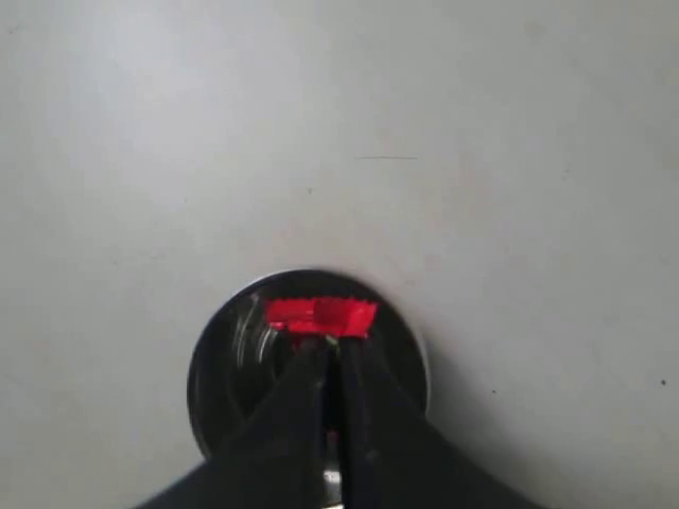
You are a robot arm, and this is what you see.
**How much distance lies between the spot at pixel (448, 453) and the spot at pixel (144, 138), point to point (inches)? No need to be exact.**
8

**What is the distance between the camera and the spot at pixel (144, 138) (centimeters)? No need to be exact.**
24

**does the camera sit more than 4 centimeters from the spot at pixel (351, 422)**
Yes

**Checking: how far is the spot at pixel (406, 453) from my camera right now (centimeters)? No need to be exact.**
7

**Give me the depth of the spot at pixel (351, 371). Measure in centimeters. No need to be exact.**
10

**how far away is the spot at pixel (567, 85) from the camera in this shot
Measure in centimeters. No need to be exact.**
23

